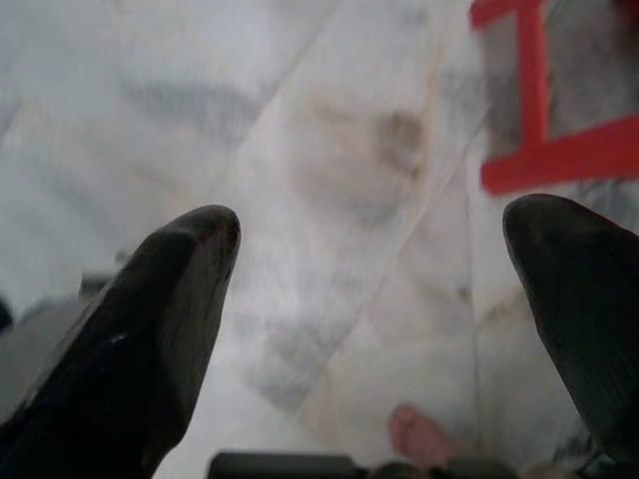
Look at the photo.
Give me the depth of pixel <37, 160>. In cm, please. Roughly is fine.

58 cm.

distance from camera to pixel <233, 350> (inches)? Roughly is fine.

24 in.

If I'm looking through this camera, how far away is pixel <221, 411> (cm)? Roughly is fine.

61 cm.

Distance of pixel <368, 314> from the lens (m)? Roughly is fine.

0.64 m.

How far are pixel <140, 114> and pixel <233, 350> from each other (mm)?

381 mm.

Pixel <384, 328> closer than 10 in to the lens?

No.

